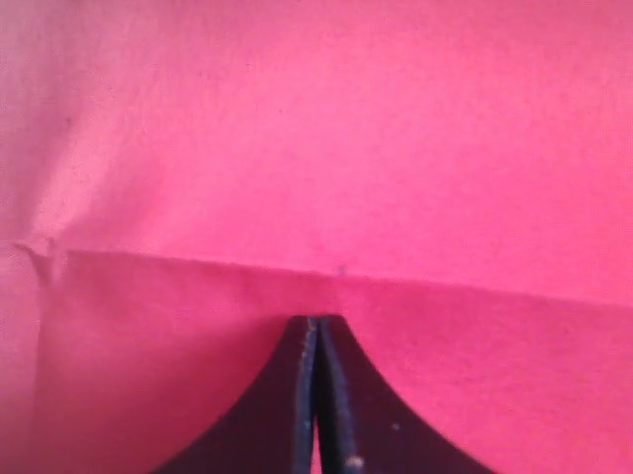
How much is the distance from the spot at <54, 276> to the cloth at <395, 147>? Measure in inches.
From the spot at <54, 276> to the cloth at <395, 147> it is 3.6 in.
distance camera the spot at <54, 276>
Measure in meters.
Relative to the camera, the spot at <54, 276> sits at a depth of 0.126 m.
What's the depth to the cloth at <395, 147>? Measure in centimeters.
Measured from the camera, the cloth at <395, 147> is 12.2 cm away.
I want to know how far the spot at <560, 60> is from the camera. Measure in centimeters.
The camera sees the spot at <560, 60> at a depth of 12.2 cm.
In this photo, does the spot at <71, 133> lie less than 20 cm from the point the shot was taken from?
Yep.
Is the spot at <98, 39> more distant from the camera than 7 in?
Nope.
